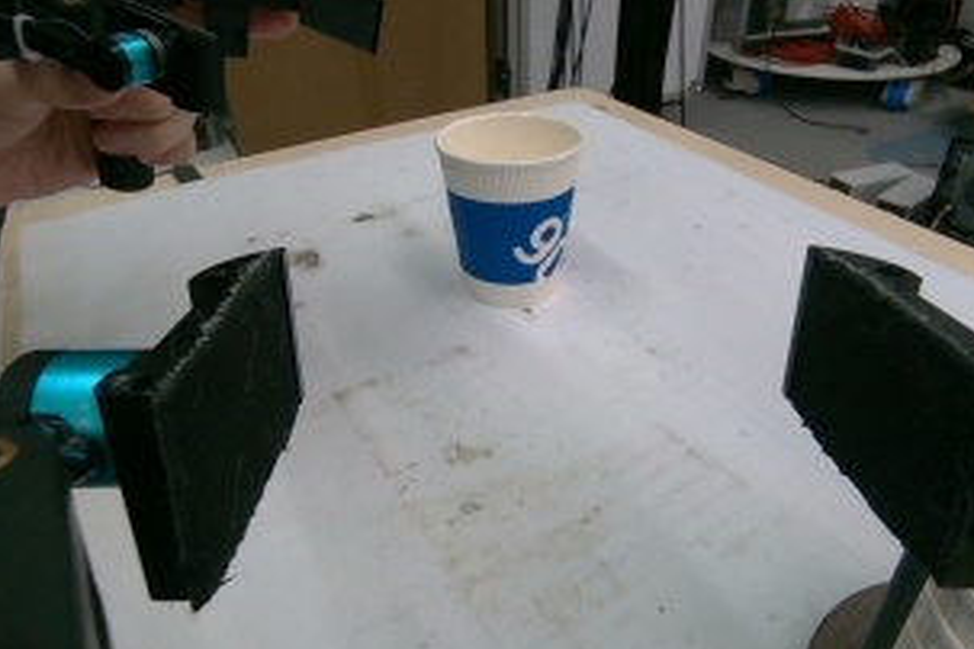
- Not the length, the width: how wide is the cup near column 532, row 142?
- I'd put it at 6 cm.
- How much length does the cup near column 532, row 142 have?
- 11 cm end to end.
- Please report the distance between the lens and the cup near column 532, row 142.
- It's roughly 40 cm from the lens.
